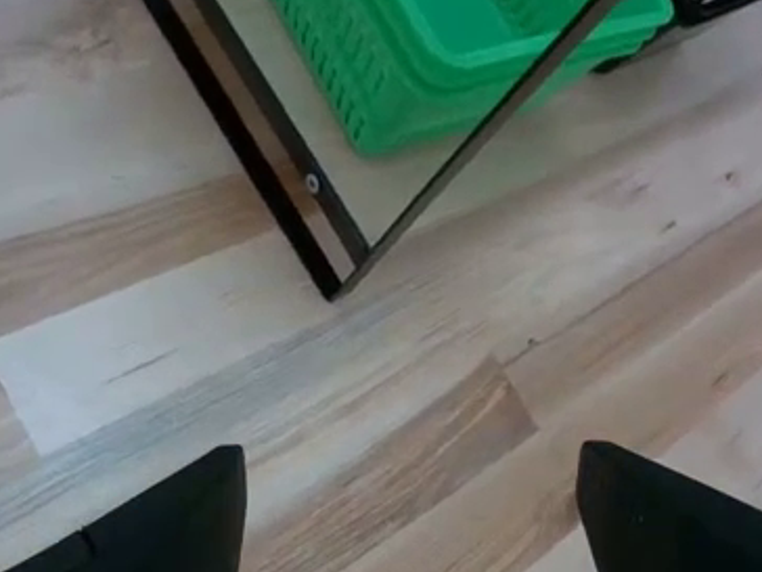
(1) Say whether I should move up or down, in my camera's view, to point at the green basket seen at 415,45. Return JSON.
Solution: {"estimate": "up"}
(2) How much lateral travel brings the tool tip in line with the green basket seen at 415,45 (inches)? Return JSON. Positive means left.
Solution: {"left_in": -0.3}
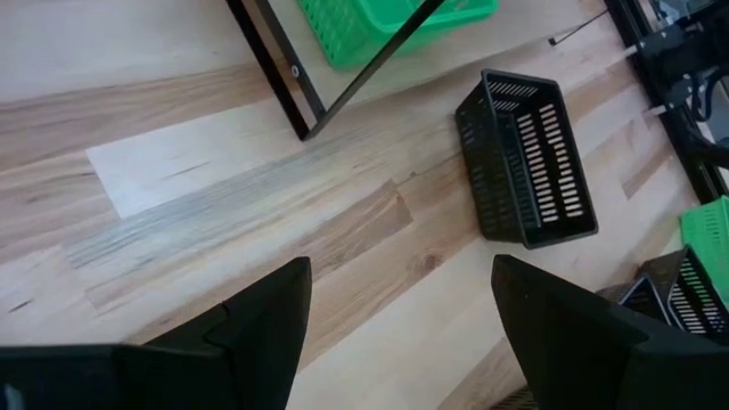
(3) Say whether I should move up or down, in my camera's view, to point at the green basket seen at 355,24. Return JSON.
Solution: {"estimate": "up"}
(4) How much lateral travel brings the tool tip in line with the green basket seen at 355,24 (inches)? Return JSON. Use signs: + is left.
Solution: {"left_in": 0.7}
